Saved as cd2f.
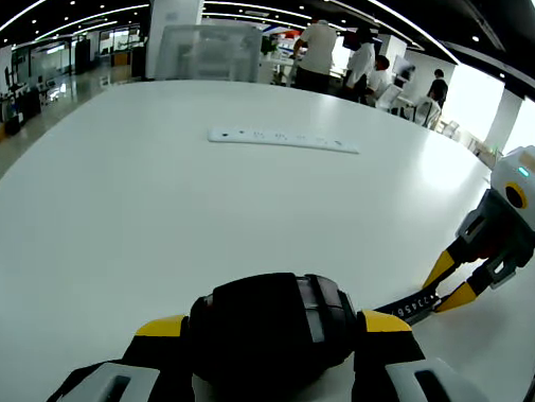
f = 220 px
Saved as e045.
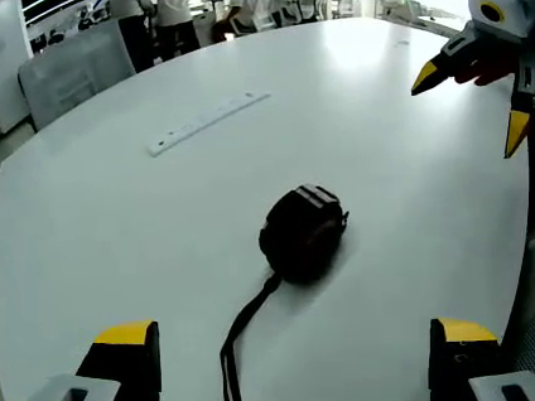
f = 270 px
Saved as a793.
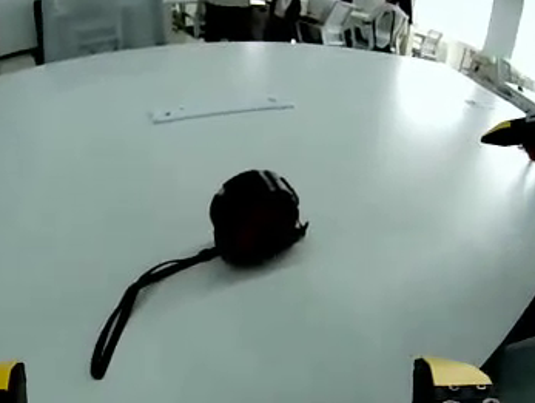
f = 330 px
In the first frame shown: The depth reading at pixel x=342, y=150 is 420 mm.
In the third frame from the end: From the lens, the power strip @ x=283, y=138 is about 411 mm away.
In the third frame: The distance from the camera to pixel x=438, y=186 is 517 mm.
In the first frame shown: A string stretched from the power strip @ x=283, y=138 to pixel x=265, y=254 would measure 271 mm.
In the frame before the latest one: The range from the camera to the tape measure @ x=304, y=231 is 227 mm.
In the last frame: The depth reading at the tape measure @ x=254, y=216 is 304 mm.
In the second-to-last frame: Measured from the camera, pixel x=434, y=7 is 3306 mm away.
